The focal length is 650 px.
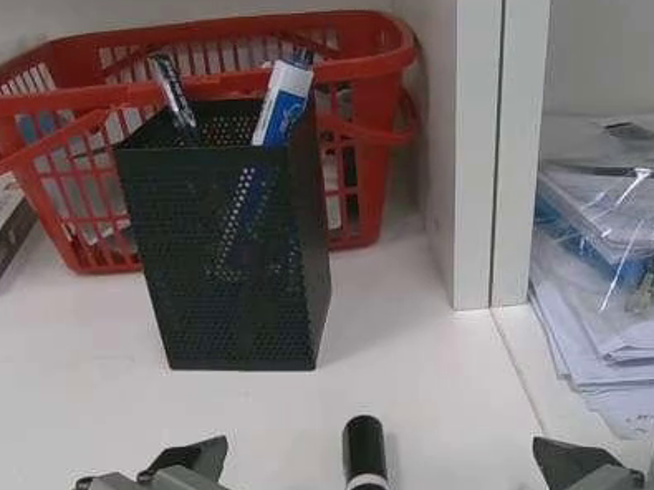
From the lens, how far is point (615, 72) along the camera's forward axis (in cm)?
52.1

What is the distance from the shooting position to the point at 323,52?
48.9 centimetres

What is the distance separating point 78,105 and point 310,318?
0.16 meters

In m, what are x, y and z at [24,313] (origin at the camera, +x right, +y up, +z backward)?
(-0.171, -0.039, -0.370)

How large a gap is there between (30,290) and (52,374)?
9.5 cm

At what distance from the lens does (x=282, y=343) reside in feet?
0.96

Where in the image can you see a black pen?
[361, 461]

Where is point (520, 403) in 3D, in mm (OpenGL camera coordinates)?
(82, -67, -266)

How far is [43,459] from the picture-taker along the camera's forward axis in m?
0.27

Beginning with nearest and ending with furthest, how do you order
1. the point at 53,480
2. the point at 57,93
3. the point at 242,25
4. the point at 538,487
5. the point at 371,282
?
1. the point at 538,487
2. the point at 53,480
3. the point at 57,93
4. the point at 371,282
5. the point at 242,25

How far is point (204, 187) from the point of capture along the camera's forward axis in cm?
26.2

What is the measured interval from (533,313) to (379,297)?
3.20 inches

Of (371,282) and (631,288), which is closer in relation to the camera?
(631,288)

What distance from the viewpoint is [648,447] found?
23.8 cm

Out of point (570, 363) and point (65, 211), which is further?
point (65, 211)

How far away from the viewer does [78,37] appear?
1.560 ft

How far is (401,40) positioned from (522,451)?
241 mm

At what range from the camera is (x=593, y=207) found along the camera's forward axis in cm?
32.3
